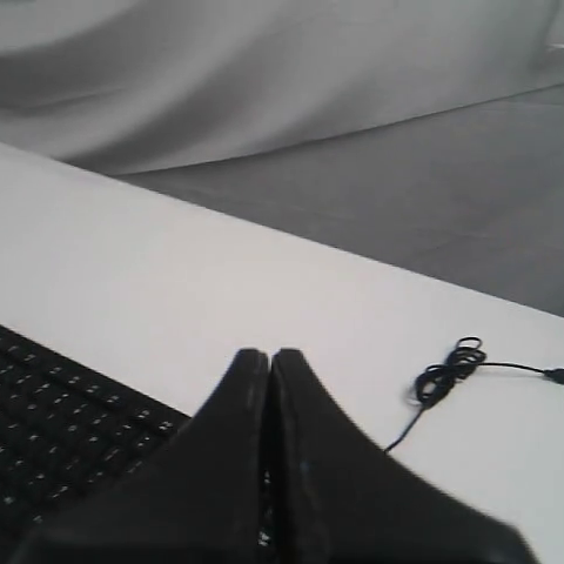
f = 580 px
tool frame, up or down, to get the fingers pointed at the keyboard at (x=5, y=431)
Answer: down
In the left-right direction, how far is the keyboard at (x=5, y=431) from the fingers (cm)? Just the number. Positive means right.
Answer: -16.5
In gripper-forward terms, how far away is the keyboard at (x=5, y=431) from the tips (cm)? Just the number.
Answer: 21.6
